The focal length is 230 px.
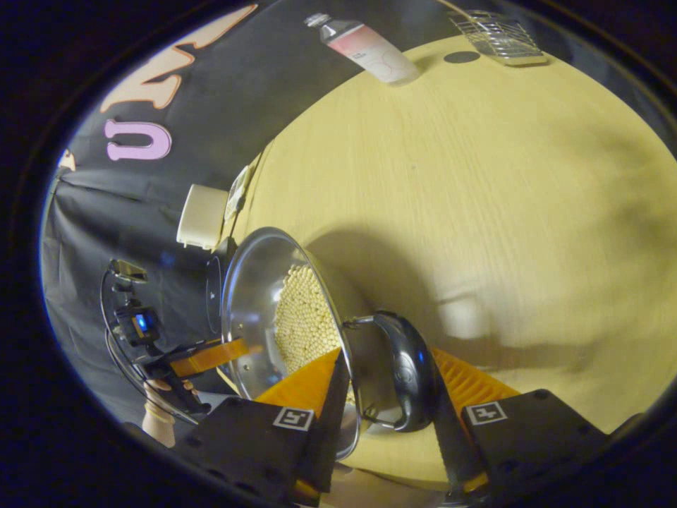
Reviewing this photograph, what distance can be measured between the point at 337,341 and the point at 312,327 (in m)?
0.043

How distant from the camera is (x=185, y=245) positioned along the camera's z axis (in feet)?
2.249

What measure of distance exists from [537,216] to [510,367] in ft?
0.394

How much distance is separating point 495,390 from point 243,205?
0.653 m

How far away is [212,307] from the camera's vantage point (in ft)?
1.605

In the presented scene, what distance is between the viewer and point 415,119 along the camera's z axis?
0.196m

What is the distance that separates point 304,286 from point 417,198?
0.171m

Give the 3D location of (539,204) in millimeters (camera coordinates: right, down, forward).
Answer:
(133, -41, 103)

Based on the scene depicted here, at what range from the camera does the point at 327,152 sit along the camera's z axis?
0.308 m

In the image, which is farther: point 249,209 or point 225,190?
point 225,190

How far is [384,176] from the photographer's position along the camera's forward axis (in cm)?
21.5

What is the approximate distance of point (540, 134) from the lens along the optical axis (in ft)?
0.322

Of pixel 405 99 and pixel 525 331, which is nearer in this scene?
pixel 525 331

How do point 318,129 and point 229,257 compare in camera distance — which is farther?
point 229,257

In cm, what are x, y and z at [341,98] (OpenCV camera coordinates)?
(-1.2, -33.6, 33.3)

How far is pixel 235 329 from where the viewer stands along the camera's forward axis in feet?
0.995

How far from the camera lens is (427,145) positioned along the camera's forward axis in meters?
0.181

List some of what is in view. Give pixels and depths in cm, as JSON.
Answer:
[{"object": "pot", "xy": [248, 282], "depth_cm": 29.6}]
